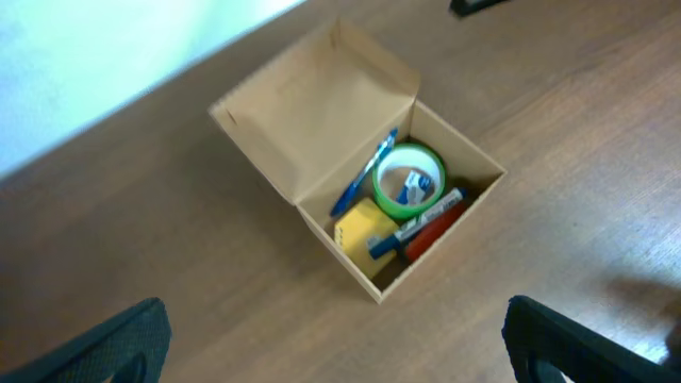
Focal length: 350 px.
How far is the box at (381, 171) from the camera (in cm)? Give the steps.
Actual size ≈ 29.4 cm
Edges: (279, 56), (443, 240)
Size in the image = √((443 - 279)² + (240 - 56)²) = 246 px
Depth = focal length · actual size / size in the image = 350 · 29.4 / 246 = 41.8 cm
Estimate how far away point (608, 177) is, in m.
0.46
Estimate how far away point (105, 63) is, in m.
0.53
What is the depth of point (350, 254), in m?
0.43
